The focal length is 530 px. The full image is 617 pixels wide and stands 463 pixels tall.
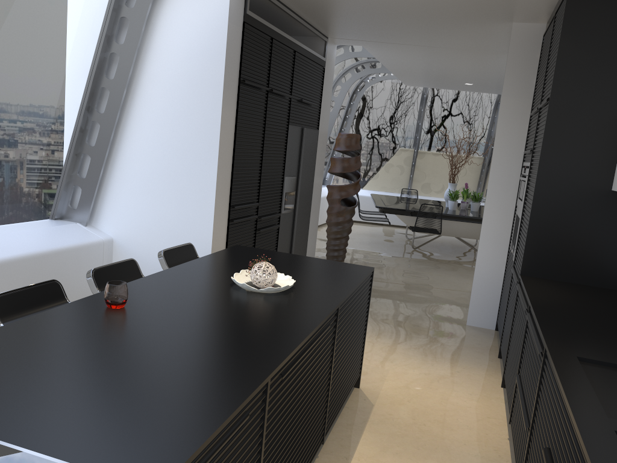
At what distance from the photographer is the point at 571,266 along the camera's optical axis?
145 inches

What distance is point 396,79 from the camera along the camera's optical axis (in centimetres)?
1106

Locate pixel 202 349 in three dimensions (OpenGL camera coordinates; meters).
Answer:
(-0.38, -0.42, -1.92)

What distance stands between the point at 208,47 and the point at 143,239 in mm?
1700

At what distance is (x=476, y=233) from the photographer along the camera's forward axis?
29.3ft

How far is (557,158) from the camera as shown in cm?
364

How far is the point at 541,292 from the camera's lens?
3.34m

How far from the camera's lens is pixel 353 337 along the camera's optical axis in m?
3.23

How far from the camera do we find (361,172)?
40.1 ft

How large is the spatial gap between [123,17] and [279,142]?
183cm

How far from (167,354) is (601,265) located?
3.07m

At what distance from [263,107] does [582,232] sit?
2898 millimetres

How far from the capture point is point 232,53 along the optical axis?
429cm

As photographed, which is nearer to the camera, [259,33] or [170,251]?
[170,251]

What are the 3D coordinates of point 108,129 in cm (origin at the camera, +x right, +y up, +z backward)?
(-169, 86, -451)

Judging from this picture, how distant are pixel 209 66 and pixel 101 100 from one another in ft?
3.53

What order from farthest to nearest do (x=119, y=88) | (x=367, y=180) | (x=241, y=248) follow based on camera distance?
1. (x=367, y=180)
2. (x=119, y=88)
3. (x=241, y=248)

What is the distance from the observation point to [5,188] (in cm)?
413

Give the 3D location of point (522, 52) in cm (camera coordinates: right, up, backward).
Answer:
(196, 164, -490)

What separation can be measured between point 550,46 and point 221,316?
3.40m

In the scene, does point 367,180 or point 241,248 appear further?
point 367,180

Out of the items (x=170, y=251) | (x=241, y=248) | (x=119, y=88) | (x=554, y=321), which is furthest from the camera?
(x=119, y=88)

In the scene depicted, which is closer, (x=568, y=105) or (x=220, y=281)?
(x=220, y=281)
